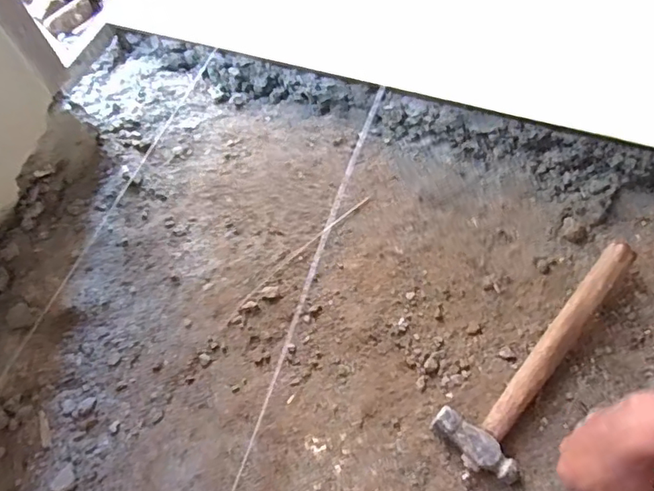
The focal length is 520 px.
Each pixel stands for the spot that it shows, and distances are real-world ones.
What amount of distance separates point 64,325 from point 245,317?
0.228 meters

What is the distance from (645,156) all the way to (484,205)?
0.750 ft

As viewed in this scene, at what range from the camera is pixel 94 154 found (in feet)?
2.596

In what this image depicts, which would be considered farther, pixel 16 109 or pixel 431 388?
pixel 16 109

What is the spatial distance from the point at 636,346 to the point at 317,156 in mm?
497

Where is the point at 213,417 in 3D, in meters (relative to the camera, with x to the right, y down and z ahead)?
(-0.133, 0.202, 0.626)

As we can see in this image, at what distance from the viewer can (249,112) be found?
84.4 centimetres

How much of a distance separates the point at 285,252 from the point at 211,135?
0.810 feet

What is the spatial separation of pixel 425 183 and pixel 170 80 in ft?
1.486

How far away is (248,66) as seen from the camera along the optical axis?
0.829 metres

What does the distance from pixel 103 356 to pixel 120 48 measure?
21.54 inches

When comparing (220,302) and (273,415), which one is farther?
(220,302)

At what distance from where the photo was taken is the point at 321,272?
70.1 centimetres

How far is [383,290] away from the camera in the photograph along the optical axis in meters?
0.688

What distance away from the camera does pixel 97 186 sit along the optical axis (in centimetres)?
80.0

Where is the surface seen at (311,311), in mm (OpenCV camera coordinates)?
(-20, 84, 672)

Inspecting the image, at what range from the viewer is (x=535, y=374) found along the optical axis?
22.76 inches

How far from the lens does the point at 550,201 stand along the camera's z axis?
0.714 meters

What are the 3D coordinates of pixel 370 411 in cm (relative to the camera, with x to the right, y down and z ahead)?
(5.2, 19.4, 61.3)

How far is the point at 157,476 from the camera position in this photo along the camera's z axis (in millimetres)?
598

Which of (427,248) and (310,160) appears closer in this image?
(427,248)
